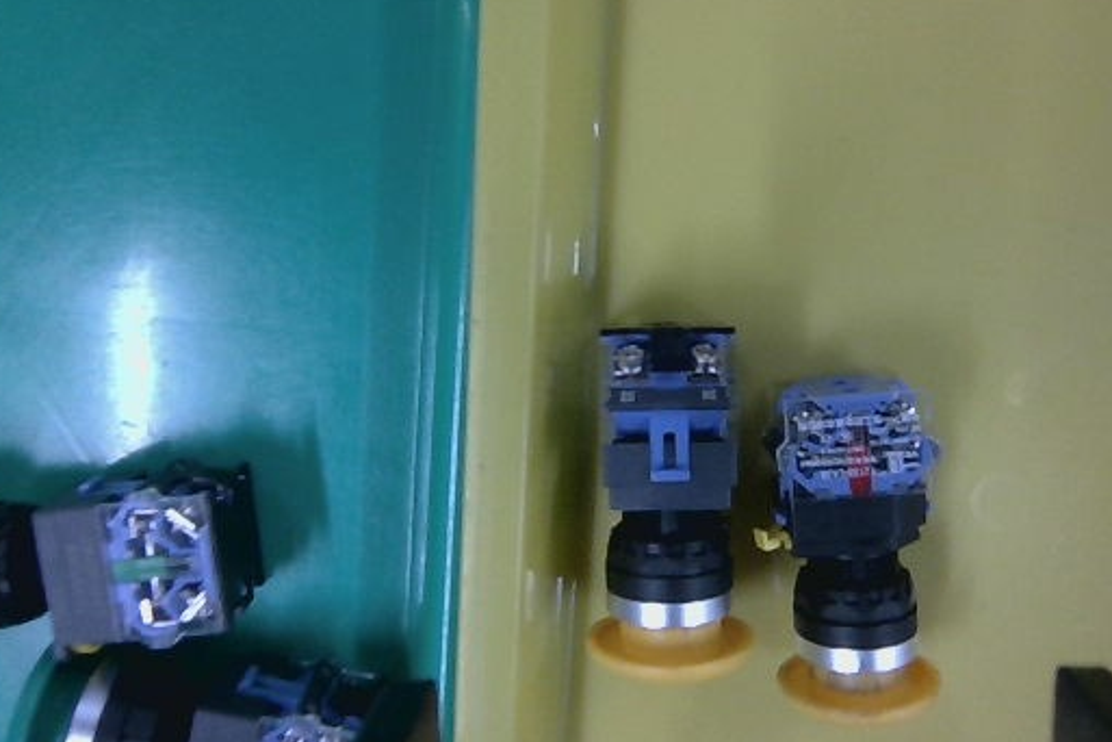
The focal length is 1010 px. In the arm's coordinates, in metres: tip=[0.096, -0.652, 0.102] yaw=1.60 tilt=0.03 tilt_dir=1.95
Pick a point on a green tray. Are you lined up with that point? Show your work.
Green tray: at (224, 5)
Spot straight below the gripper: (713, 573)
Offset right in the image ≈ -0.107 m
Offset up in the image ≈ 0.126 m
Image right, in the arm's axes = (cos(yaw), sin(yaw)) = (cos(1.60), sin(1.60)) = (-0.029, 1.000)
Image up, in the arm's axes = (-sin(yaw), cos(yaw)) = (-1.000, -0.029)
Move = offset right × image right + offset up × image up = -0.107 × (-0.029, 1.000) + 0.126 × (-1.000, -0.029) = (-0.123, -0.111) m
Target = tip + move = (0.096, -0.652) + (-0.123, -0.111) = (-0.027, -0.763) m
Length of the move = √((-0.123)² + (-0.111)²) = 0.166 m
Lined up (within 0.02 m)? 0.166 ≥ 0.02, so no
